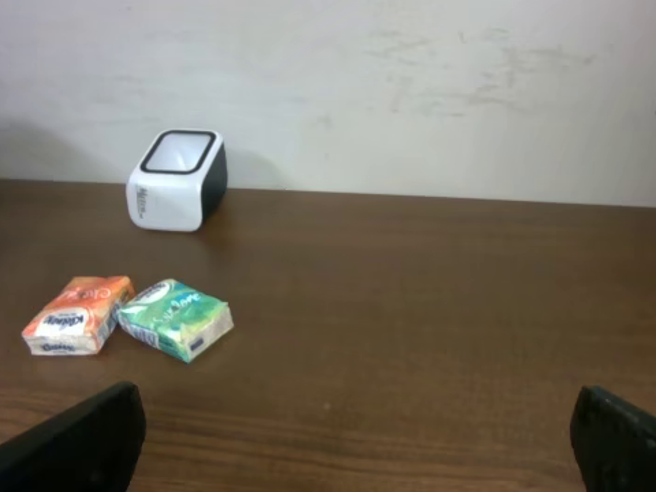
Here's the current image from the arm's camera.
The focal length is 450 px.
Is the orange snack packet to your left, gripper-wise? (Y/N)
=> Y
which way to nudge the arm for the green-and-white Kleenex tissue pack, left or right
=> Left for the green-and-white Kleenex tissue pack.
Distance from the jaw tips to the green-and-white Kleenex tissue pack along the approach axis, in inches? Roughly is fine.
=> 8 inches ahead.
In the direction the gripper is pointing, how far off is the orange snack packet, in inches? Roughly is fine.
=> 8 inches ahead.
